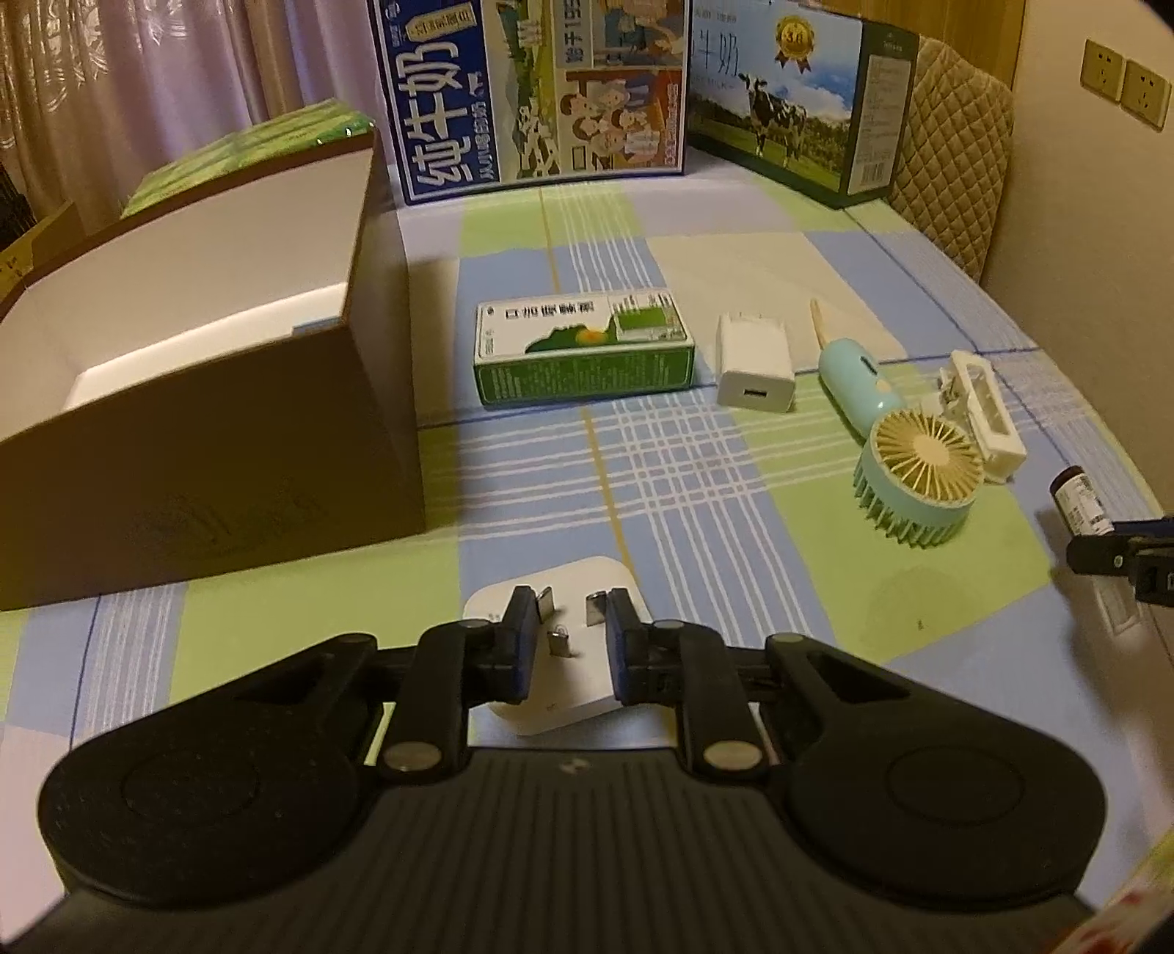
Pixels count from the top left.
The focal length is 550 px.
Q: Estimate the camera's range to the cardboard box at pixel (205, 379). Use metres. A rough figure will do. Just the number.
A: 0.15
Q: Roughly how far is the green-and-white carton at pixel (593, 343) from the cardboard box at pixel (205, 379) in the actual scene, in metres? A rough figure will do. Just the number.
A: 0.19
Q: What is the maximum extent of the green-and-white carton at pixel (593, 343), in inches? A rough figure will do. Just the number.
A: 4
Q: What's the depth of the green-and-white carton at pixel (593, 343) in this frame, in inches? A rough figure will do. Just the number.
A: 11
